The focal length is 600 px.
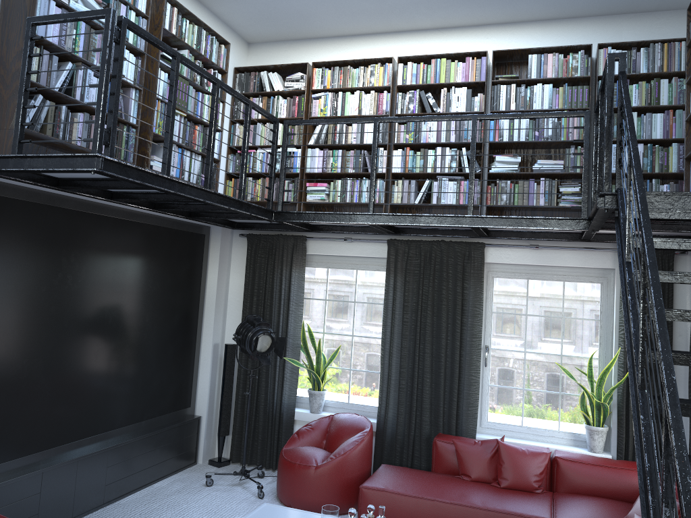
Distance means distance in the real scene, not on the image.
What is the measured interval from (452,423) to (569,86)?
320 centimetres

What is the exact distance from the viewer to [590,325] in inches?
213

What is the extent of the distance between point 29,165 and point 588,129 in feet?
12.7

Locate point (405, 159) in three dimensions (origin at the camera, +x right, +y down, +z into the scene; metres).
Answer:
(0.57, -0.72, 5.70)

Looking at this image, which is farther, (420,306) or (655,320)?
(420,306)

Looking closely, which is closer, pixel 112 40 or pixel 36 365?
pixel 112 40

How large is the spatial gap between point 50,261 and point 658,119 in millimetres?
4942

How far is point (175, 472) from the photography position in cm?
570

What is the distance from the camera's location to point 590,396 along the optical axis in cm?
517

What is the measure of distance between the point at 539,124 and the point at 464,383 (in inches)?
95.7

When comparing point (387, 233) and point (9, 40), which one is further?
point (387, 233)

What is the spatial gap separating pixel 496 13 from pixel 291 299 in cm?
342

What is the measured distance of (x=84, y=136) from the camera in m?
4.07

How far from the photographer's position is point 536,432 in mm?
5439

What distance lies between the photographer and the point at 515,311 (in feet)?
18.5

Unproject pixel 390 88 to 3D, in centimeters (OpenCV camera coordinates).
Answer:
(44, -144, 587)

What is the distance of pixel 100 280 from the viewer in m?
4.79

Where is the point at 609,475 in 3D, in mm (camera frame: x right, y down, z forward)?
(2088, 1904, 4737)

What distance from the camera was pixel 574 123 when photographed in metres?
5.24

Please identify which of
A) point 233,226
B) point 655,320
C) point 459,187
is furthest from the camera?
point 233,226

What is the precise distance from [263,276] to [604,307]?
3.32 meters

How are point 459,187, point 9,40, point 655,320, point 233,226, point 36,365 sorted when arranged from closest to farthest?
point 655,320
point 9,40
point 36,365
point 459,187
point 233,226

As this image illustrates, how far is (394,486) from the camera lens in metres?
4.70
